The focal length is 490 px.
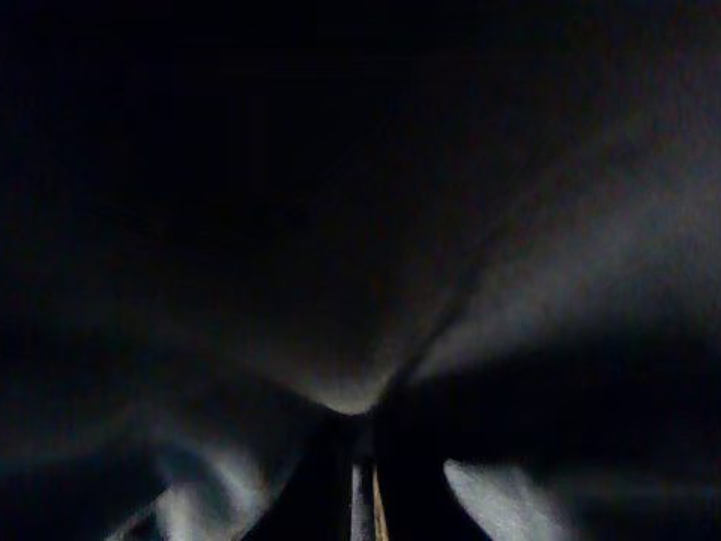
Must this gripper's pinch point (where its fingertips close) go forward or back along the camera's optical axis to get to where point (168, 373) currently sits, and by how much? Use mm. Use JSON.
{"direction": "forward", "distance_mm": 23}

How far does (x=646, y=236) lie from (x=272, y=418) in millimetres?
87

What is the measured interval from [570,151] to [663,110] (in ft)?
0.047

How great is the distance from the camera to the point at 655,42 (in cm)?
7.0

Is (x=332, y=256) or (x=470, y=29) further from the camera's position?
(x=332, y=256)

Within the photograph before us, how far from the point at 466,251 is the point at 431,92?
0.031m

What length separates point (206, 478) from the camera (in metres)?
0.127

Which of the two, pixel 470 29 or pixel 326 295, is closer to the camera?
pixel 470 29

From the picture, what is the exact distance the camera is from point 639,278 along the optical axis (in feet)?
0.293

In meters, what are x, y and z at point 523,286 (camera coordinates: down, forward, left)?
(0.003, 0.095, -0.032)

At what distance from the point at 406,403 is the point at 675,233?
0.061m

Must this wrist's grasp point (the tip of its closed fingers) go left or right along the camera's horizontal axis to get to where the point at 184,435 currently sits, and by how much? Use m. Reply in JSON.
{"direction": "left", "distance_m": 0.045}

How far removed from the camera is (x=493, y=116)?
84mm

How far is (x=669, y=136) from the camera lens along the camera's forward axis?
76mm

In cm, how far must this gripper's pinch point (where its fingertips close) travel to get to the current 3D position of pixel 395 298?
3.0

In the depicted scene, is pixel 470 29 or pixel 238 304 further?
pixel 238 304

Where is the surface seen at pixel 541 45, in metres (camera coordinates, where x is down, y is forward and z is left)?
(-0.035, 0.076, -0.028)

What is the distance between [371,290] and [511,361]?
32mm

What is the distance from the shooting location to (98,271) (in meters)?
0.111

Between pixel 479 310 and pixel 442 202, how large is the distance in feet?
0.076

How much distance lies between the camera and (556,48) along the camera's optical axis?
0.075 meters

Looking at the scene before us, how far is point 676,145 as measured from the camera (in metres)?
0.077

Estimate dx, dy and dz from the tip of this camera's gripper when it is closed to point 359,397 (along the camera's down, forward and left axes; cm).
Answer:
(-0.7, 1.1, 0.0)

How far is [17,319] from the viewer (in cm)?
11.5

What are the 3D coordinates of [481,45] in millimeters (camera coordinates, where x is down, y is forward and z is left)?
(-37, 79, -20)
